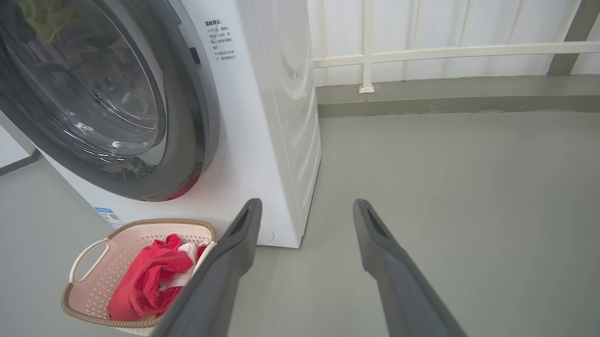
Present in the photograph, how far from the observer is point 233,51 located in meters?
0.279

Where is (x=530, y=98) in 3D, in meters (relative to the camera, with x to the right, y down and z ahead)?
(0.893, -0.268, 0.835)

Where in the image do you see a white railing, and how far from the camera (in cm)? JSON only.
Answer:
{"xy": [450, 49], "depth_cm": 90.3}

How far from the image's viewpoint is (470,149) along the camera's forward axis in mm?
732

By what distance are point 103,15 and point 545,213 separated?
2.906 ft

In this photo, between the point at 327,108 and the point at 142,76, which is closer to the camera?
the point at 142,76

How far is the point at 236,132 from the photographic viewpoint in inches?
13.79

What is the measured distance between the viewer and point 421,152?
758mm

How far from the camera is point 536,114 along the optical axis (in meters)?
0.832

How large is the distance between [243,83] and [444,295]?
492 millimetres

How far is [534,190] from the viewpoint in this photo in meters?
0.553

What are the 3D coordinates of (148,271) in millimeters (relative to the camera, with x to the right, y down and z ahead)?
(-255, 177, 384)

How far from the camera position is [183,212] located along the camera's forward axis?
0.512 metres

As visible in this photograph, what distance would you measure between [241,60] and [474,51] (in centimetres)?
104.5

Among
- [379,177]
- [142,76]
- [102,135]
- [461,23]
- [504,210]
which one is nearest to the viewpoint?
[142,76]

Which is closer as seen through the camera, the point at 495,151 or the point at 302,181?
the point at 302,181

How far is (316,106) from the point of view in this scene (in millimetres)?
690

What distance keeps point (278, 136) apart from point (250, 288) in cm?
32.7
